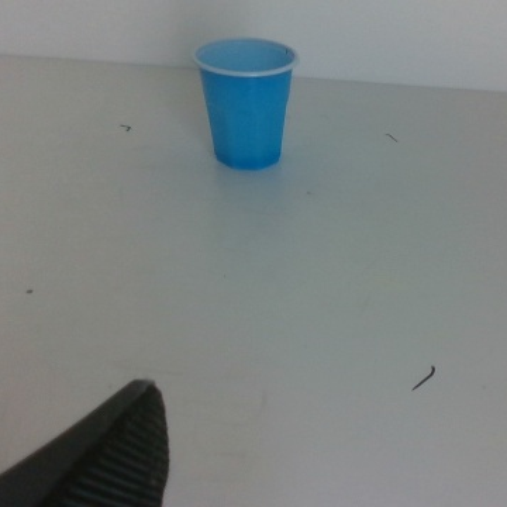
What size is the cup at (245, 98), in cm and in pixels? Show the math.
Physical size ~ 9.7 cm
Opposite edges: (245, 38), (245, 168)
Apparent size = 168 - 38 = 130 px
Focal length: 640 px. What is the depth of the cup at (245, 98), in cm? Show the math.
Depth = focal length * physical size / apparent size = 640 * 9.7 / 130 = 47.8 cm
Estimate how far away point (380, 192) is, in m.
0.46
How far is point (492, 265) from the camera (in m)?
0.40
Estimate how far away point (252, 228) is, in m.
0.41
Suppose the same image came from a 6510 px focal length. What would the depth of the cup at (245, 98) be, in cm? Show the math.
Depth = focal length * physical size / apparent size = 6510 * 9.7 / 130 = 485.7 cm
